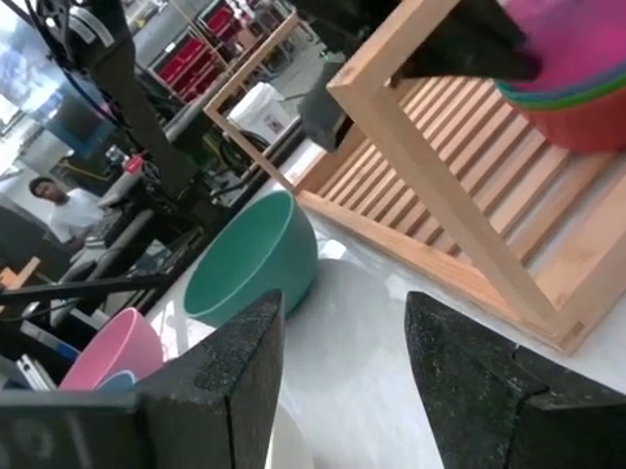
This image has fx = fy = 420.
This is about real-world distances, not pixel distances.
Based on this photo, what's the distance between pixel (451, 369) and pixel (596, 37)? About 22.1 cm
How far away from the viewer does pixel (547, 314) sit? About 18.4 cm
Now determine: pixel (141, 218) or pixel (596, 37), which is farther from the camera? Pixel (141, 218)
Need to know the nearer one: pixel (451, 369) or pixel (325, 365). Pixel (451, 369)
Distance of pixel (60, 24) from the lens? About 44.2 cm
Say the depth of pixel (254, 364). About 6.9 cm
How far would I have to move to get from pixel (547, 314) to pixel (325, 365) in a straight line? About 17.2 cm
